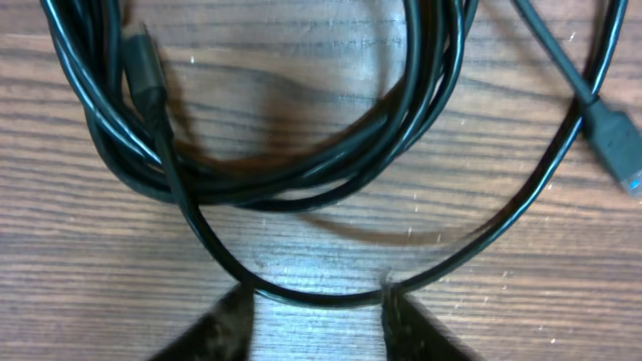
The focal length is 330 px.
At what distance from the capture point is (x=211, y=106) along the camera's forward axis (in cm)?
11.8

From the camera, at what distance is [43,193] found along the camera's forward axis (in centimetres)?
12.4

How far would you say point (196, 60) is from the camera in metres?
0.114

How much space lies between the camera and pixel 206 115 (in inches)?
4.68

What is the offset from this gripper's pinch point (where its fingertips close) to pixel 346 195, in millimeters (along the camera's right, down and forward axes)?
(10, -28, 28)

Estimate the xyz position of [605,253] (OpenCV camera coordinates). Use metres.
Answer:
(0.124, 0.031, 0.141)

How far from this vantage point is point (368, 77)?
11.8 centimetres

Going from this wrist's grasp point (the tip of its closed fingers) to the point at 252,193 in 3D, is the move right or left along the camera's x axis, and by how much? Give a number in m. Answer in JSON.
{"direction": "left", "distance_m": 0.024}

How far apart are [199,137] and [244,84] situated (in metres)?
0.026

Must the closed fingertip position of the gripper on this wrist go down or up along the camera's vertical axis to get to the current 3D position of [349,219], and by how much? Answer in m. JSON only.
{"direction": "up", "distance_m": 0.018}

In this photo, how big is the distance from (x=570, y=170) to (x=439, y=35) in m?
0.079

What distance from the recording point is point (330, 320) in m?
0.144

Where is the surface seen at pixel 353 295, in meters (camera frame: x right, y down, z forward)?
(0.014, 0.049, 0.140)

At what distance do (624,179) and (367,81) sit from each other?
0.347 ft

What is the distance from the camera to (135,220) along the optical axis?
0.128 m

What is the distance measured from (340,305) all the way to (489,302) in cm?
6.7

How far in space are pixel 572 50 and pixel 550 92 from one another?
16mm

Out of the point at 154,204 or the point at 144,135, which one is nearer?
the point at 144,135

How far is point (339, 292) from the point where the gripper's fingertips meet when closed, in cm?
4.8

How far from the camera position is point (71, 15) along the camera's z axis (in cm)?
9.8

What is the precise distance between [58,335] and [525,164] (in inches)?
8.20

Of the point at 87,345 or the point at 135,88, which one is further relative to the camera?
the point at 87,345

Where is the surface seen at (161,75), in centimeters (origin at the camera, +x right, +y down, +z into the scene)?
(-5.2, -3.4, 10.5)

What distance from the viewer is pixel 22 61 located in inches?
4.41

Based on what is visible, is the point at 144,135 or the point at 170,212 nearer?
the point at 144,135
